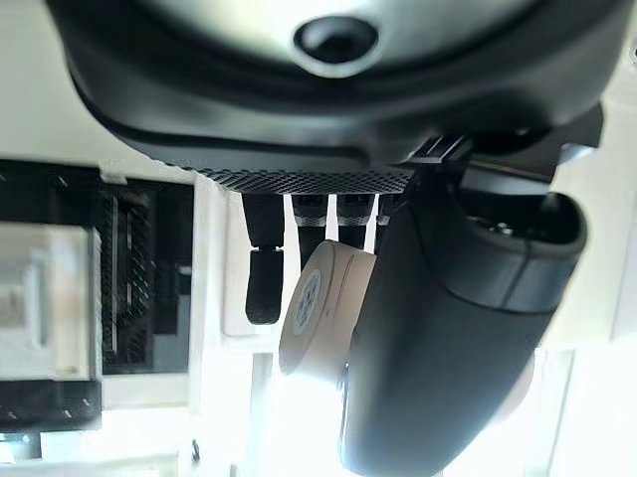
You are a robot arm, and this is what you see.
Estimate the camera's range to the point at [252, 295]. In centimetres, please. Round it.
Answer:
approx. 15 centimetres
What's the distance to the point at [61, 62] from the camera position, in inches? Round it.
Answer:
approx. 28 inches
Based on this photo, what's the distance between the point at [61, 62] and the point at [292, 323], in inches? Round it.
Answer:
approx. 40 inches
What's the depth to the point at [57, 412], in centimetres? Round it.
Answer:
approx. 56 centimetres
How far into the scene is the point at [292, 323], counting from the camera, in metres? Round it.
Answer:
approx. 0.13 metres
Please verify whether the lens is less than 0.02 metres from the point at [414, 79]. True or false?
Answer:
false
